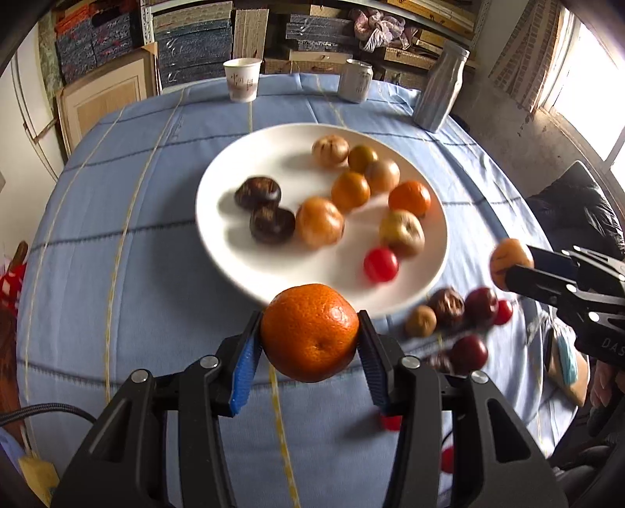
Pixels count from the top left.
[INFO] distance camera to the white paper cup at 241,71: 31.7 centimetres
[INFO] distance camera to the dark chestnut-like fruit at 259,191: 21.6 centimetres
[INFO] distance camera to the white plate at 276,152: 27.5 centimetres
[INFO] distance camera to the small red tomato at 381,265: 19.2 centimetres
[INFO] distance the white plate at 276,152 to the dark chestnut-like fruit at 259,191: 8.9 centimetres
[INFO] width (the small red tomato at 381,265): 3.0 centimetres
